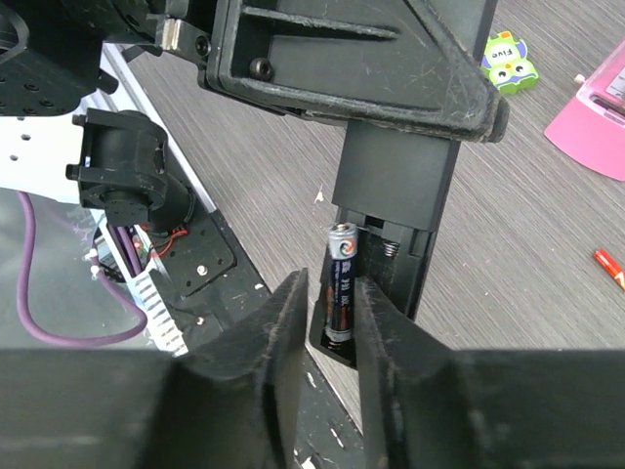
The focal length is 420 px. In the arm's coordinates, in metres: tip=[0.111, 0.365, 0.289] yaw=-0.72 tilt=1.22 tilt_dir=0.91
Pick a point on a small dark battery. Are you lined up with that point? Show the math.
Small dark battery: pixel (343, 234)
Where the gripper would land, going straight down: (329, 283)
Error right in the image ≈ 0.007 m
Error up in the image ≈ 0.013 m
Image right, in the arm's axes = (cos(yaw), sin(yaw)) = (cos(-0.72), sin(-0.72)) = (0.752, -0.659)
Image up, in the arm's axes = (-sin(yaw), cos(yaw)) = (0.659, 0.752)
Move = error right * image right + error up * image up = 0.007 * (0.752, -0.659) + 0.013 * (0.659, 0.752) = (0.014, 0.005) m
Goal = tip + move = (0.111, 0.365) + (0.014, 0.005) = (0.125, 0.370) m
Distance to move = sqrt(0.014^2 + 0.005^2) = 0.015 m
Lined up (within 0.02 m)? 0.015 < 0.02, so yes
